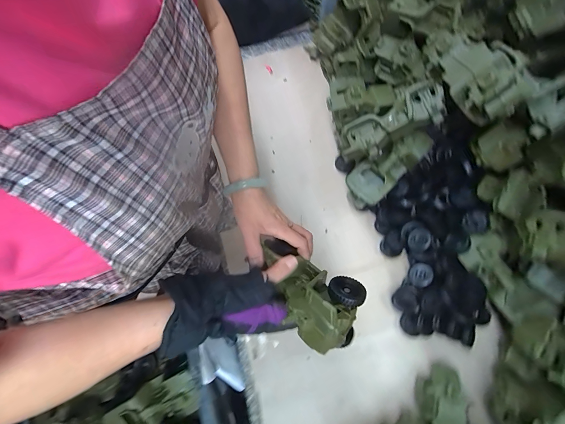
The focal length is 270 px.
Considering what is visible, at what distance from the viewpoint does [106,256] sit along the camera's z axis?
199 mm

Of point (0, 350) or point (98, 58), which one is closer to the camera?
point (98, 58)

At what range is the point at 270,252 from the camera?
0.380 meters

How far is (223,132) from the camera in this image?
0.378m

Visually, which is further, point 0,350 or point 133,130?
point 0,350

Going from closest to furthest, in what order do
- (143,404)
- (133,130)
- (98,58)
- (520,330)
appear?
(98,58), (133,130), (520,330), (143,404)

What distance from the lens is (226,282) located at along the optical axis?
322mm

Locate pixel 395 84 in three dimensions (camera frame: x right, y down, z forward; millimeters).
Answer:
(226, -254, 548)

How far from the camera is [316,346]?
1.091 feet

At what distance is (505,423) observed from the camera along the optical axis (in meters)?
0.423

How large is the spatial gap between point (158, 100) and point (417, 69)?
0.523 metres

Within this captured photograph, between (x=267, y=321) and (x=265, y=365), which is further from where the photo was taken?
(x=265, y=365)

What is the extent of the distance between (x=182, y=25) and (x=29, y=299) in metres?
0.366

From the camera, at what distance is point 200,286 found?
31.6 centimetres

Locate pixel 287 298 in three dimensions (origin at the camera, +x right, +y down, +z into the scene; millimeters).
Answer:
(7, 112, 357)

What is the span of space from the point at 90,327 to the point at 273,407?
37.4 centimetres

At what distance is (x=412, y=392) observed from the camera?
1.672 ft

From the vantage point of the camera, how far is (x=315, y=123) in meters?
0.662

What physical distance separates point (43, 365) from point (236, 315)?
0.171 metres

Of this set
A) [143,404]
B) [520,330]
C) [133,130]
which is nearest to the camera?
[133,130]

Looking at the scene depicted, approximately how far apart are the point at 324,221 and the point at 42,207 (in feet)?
1.624

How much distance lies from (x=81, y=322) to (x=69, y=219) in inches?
6.28

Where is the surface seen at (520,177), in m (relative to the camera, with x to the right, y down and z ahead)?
(0.389, -0.057, 0.449)
